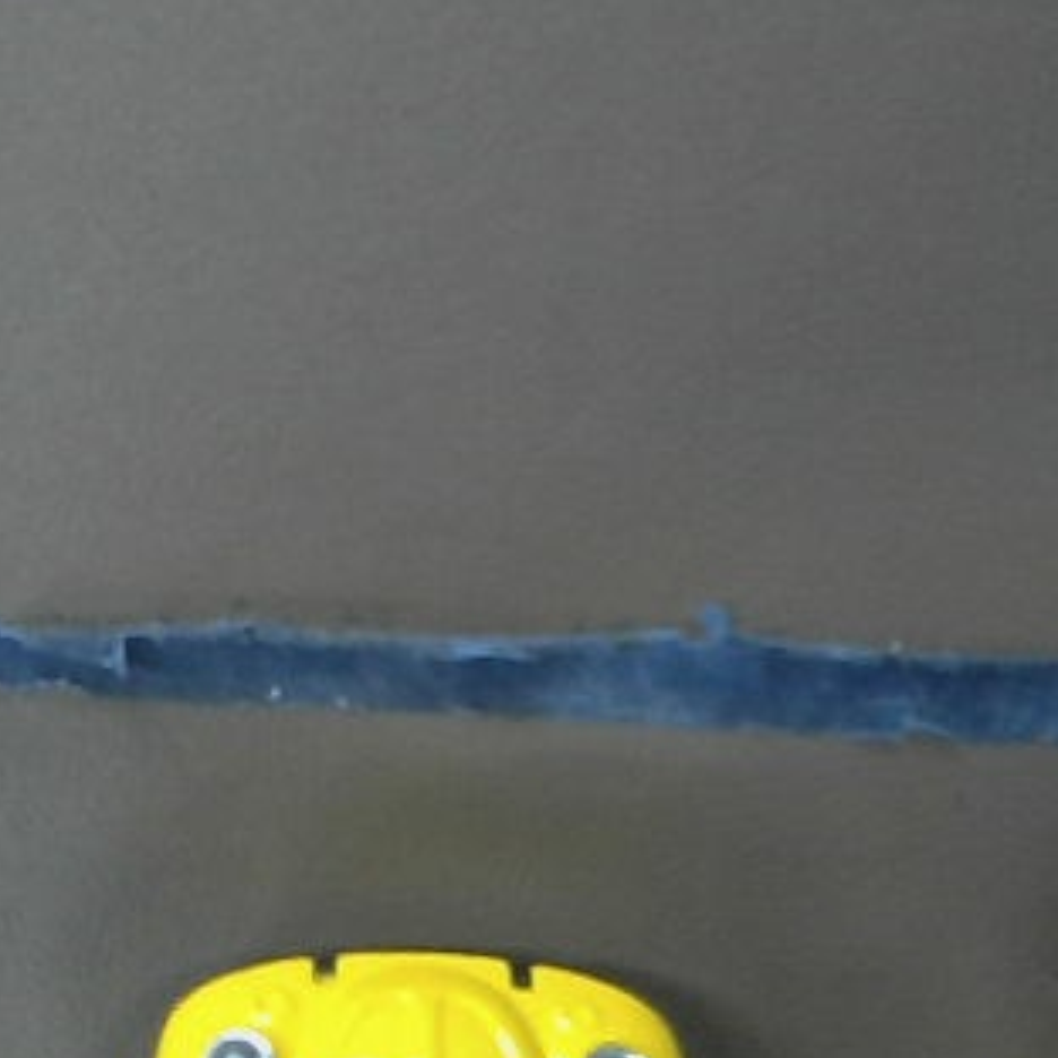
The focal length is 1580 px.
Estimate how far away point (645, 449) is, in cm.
14.6
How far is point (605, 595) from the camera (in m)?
0.147
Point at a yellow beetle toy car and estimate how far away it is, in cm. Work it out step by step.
Pixel: (374, 1025)
Edge pixels: (167, 1025), (666, 1025)
Apparent span = 666 - 167 = 499 px
Actual span ≈ 4.4 cm
Distance = focal length * actual span / apparent span = 1580 * 4.4 / 499 = 13.9 cm
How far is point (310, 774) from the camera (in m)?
0.148
